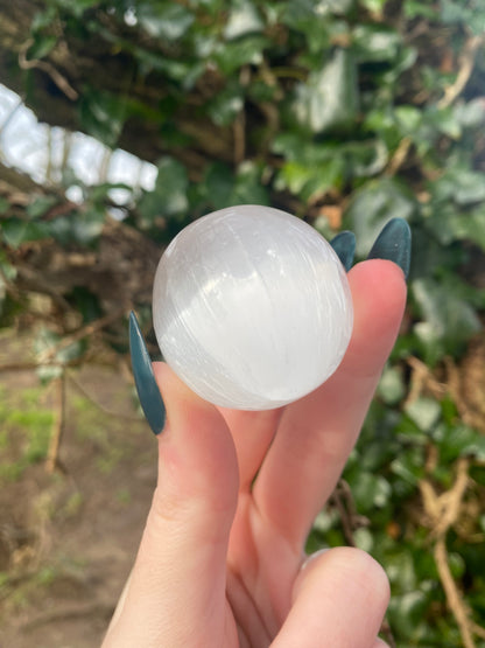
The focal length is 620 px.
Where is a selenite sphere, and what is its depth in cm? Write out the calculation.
Pixel: (251, 308)
Opposite edges: (199, 220), (302, 395)
Apparent span = √((302 − 199)² + (395 − 220)²) = 203 px
True span ≈ 4.9 cm
Depth = focal length × true span ÷ apparent span = 620 × 4.9 ÷ 203 = 15.0 cm
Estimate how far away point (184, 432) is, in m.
0.147
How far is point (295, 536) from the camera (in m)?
0.200
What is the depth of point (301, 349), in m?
0.148
